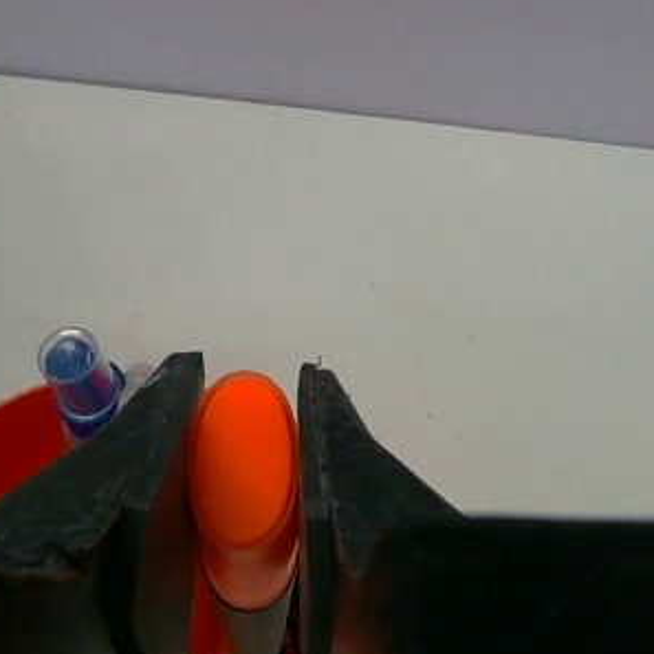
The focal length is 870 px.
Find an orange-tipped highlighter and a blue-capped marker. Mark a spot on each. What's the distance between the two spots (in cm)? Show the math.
Orange-tipped highlighter: pixel (249, 419), depth ≈ 11.1 cm
Blue-capped marker: pixel (89, 382), depth ≈ 24.3 cm
Difference in the image plane ≈ 5.2 cm
Depth difference = 24.3 − 11.1 = 13.2 cm
Distance = √(difference in the image plane² + depth difference²) = √(5.2² + 13.2²) = 14.2 cm
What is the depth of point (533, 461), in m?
0.376
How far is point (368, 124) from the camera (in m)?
0.479
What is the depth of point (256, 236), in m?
0.445
